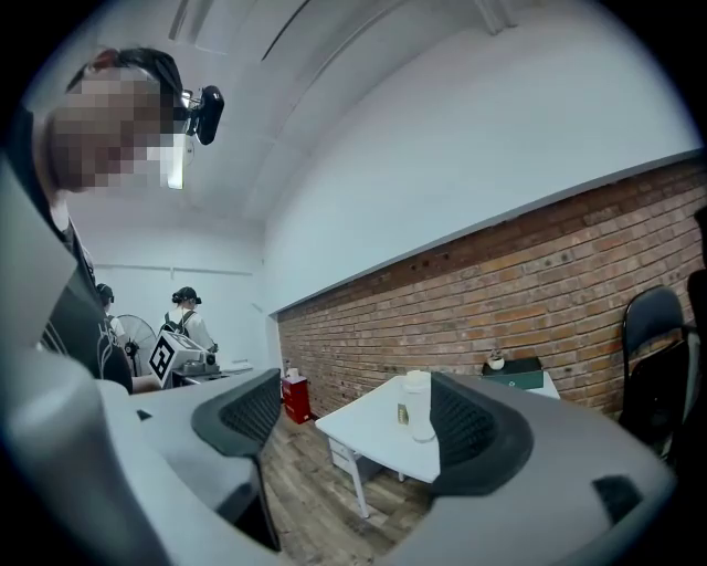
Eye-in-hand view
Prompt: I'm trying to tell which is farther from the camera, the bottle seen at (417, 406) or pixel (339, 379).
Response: It's pixel (339, 379).

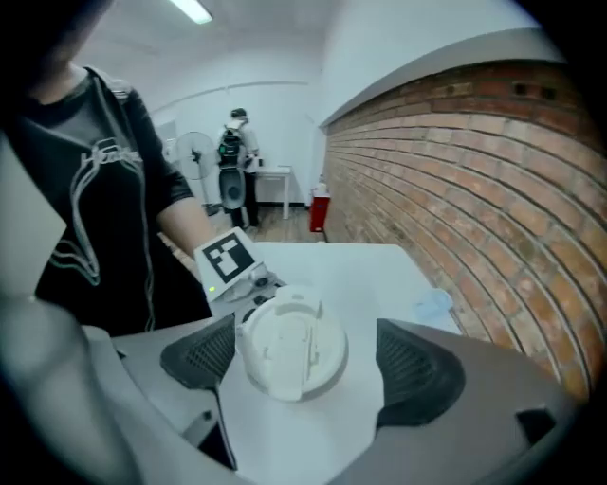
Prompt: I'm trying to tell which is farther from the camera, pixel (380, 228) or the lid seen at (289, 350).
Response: It's pixel (380, 228).

